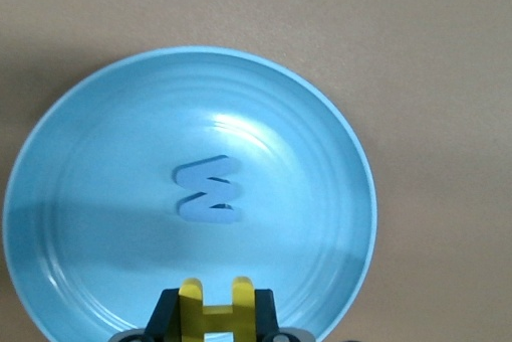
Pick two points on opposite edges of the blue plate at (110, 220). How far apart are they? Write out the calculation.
Actual size ≈ 18.9 cm
Edge pixels: (4, 210), (372, 185)
Apparent size = √((372 − 4)² + (210 − 185)²) = 369 px
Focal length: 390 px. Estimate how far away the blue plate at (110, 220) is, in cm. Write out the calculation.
Distance = focal length × actual size / apparent size = 390 × 18.9 / 369 = 20.0 cm
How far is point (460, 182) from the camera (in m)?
0.250
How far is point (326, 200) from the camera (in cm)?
23.1
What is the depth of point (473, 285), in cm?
26.9
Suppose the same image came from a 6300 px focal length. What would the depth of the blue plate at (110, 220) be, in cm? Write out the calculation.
Distance = focal length × actual size / apparent size = 6300 × 18.9 / 369 = 322.7 cm
